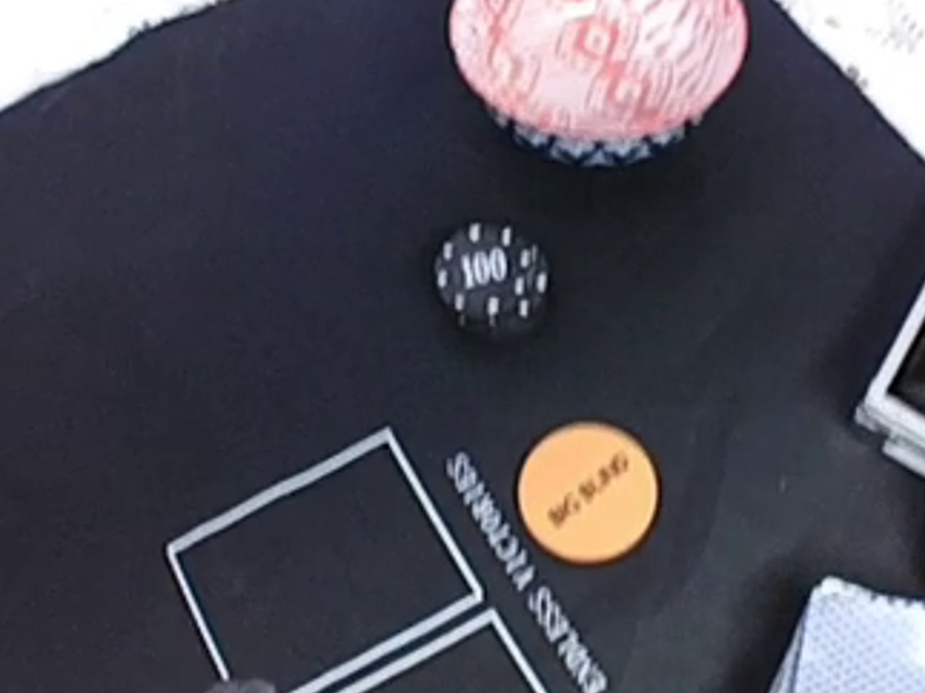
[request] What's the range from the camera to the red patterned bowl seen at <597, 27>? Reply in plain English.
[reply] From the viewpoint of this photo, the red patterned bowl seen at <597, 27> is 43.3 cm away.
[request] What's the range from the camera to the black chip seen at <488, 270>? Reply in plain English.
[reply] From the viewpoint of this photo, the black chip seen at <488, 270> is 36.7 cm away.
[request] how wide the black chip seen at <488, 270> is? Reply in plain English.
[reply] From the image, the width of the black chip seen at <488, 270> is estimated at 4.2 cm.
